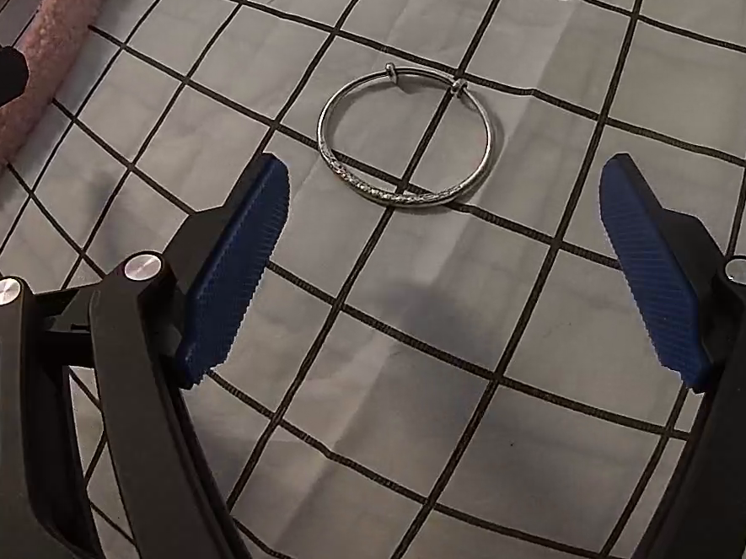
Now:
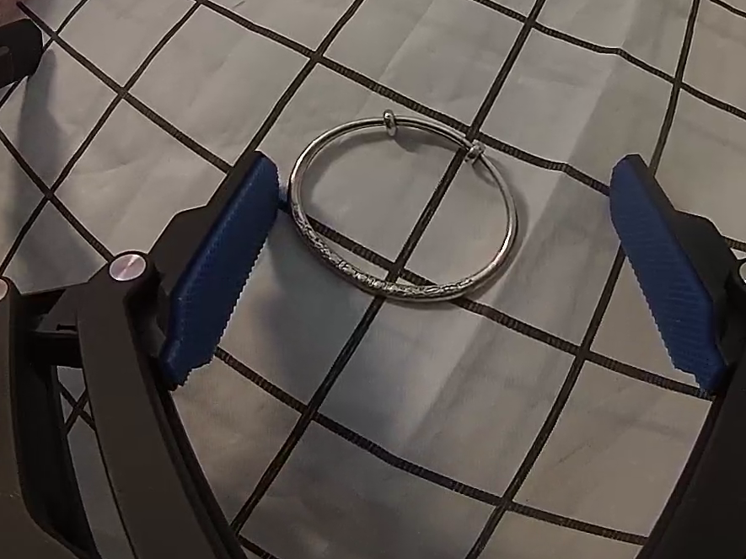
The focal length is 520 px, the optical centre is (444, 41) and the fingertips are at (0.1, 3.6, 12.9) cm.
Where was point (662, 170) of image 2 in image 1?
[622, 90]
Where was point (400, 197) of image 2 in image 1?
[404, 128]
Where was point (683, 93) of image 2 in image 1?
[640, 23]
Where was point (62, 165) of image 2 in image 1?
[141, 143]
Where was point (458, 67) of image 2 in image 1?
[446, 24]
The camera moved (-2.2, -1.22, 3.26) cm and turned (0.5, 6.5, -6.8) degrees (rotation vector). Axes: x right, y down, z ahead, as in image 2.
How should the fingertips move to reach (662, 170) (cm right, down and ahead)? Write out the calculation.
Match in image 1: (622, 90)
Lens distortion: too large to triangulate
Depth ≈ 12.2 cm
Right of the camera ≈ 5.6 cm
Down from the camera ≈ 3.3 cm
Offset = (right, down, depth) - fingertips = (5.6, 3.3, 12.2) - (0.1, 3.6, 12.9) = (5.5, -0.3, -0.7) cm
Between the fingers? no
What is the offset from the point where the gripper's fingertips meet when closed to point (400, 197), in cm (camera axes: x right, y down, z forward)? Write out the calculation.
Match in image 1: (404, 128)
Lens distortion: small
Corrected for the turn = (404, 128) rotated by (-0.5, -6.5, 6.8) degrees = (333, 125)
Disparity in y = 125 - 197 = -72 px
Pixels from centre = 125 - 41 = 84 px
Depth = (focal length * move down - pixels from centre * move ahead) / disparity = (520 * (-1.22) - 84 * 3.26) / (-72) = (-634.4 - 273.84) / (-72) = -908.24 / (-72) = 12.6 cm
Right of the camera = (x - centre x) * depth / focal length = (400 - 444) * 12.6 / 520 = -1.1 cm
Down from the camera = (y - centre y) * depth / focal length = (197 - 41) * 12.6 / 520 = 3.8 cm
Offset = (right, down, depth) - fingertips = (-1.1, 3.8, 12.6) - (0.1, 3.6, 12.9) = (-1.2, 0.2, -0.3) cm
Between the fingers? yes
